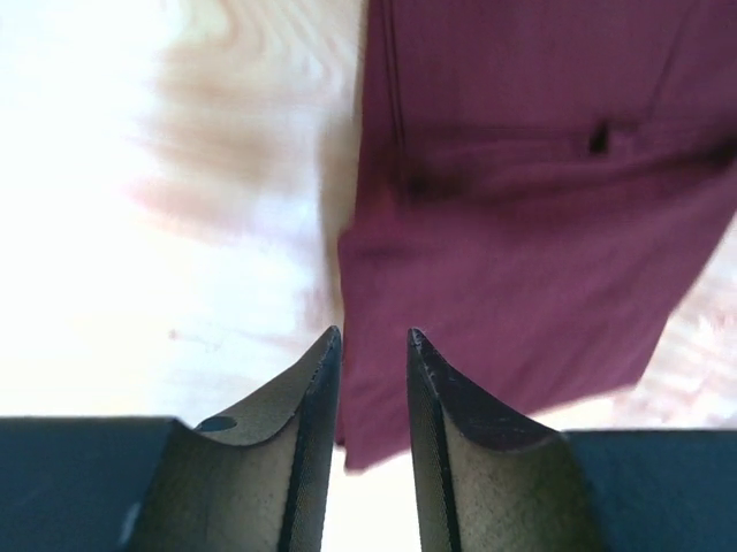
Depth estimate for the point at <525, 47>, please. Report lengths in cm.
Looks like 18.8 centimetres.
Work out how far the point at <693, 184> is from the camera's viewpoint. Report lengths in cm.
Estimated at 25.4 centimetres.
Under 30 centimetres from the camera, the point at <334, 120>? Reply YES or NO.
YES.
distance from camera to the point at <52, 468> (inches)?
The point at <52, 468> sits about 1.2 inches away.
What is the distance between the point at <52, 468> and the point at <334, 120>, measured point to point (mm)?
approx 165 millimetres
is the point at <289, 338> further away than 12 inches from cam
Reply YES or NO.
NO.
